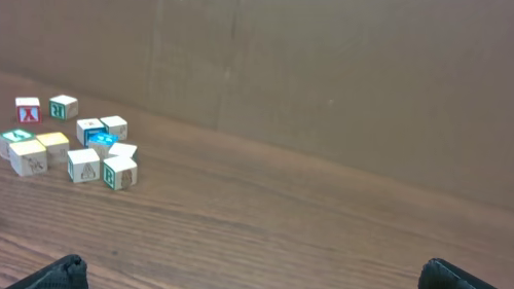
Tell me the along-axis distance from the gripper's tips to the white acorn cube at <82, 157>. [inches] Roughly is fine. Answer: 12 in
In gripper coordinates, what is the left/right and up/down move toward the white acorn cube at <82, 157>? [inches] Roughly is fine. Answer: Left: 9 in; down: 4 in
